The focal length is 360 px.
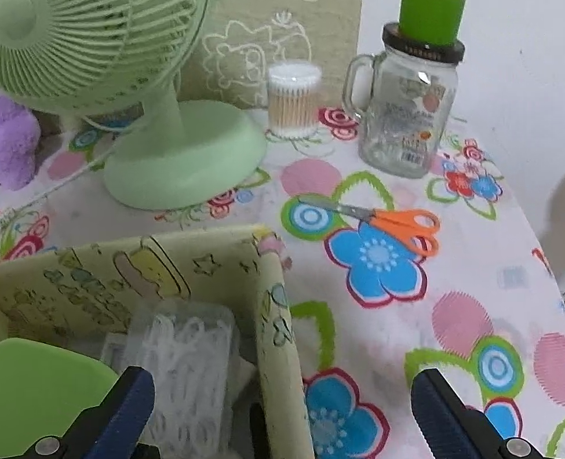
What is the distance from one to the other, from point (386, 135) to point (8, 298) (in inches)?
12.78

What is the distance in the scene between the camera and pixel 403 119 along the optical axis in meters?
0.29

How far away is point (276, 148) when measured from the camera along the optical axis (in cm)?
37.0

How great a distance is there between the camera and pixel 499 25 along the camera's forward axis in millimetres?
338

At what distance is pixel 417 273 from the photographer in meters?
0.27

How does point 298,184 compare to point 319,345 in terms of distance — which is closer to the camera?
point 319,345

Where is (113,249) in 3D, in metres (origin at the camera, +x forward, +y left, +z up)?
(0.161, 0.083, -0.008)

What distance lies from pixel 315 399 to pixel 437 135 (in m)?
0.24

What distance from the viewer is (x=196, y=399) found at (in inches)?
6.60

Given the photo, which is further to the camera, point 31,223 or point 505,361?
point 31,223

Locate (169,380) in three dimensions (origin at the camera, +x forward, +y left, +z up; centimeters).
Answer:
(17.1, 6.1, -7.9)

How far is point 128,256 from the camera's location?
164 millimetres

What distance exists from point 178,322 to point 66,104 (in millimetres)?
170

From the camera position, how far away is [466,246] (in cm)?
28.4

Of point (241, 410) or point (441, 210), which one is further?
point (441, 210)

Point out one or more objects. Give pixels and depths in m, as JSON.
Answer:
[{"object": "cotton-swab tub", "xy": [294, 99], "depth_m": 0.346}, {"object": "pale green printed storage box", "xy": [285, 360], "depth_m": 0.126}, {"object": "green desk fan", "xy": [99, 24], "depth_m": 0.150}]

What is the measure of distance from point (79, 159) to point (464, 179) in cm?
43.9

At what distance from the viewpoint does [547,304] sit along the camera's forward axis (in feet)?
0.80
